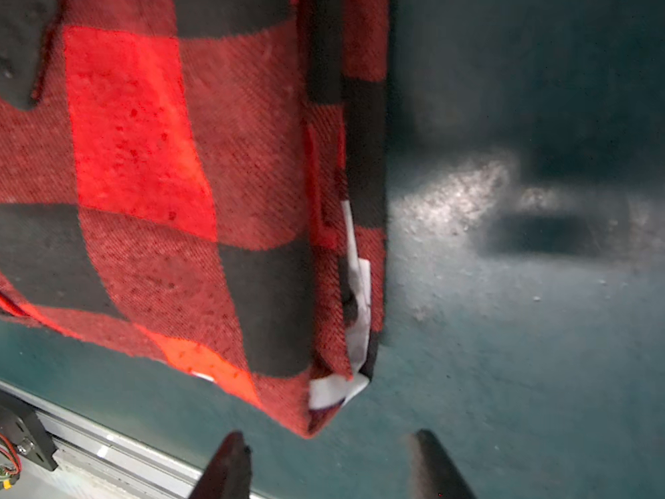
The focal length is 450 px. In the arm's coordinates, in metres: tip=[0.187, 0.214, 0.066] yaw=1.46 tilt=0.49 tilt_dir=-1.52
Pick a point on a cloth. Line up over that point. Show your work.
Cloth: pixel (46, 25)
Spot straight below the gripper: (389, 301)
Error right in the image ≈ -0.077 m
Error up in the image ≈ 0.071 m
Image right, in the arm's axes = (cos(yaw), sin(yaw)) = (cos(1.46), sin(1.46)) = (0.111, 0.994)
Image up, in the arm's axes = (-sin(yaw), cos(yaw)) = (-0.994, 0.111)
Move = error right * image right + error up * image up = -0.077 * (0.111, 0.994) + 0.071 * (-0.994, 0.111) = (-0.079, -0.069) m
New position = tip + move = (0.187, 0.214) + (-0.079, -0.069) = (0.108, 0.145) m
Distance to move = sqrt((-0.079)^2 + (-0.069)^2) = 0.105 m
Lined up before the move (within 0.02 m)? 0.105 >= 0.02, so no
